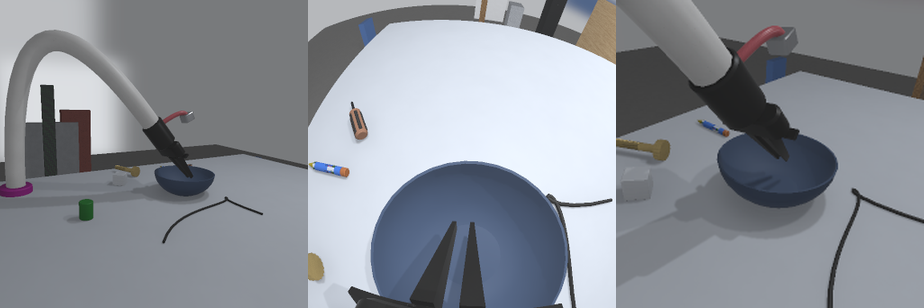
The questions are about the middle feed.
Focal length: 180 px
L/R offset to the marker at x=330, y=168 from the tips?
8.2 in to the left
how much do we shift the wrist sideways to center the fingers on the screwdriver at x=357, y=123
6.8 in to the left
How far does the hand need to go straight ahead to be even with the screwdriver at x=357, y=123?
3.3 in
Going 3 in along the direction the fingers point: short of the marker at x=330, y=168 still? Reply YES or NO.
NO
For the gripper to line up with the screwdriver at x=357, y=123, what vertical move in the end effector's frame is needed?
4.2 in up
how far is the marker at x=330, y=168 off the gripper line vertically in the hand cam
1.8 in up
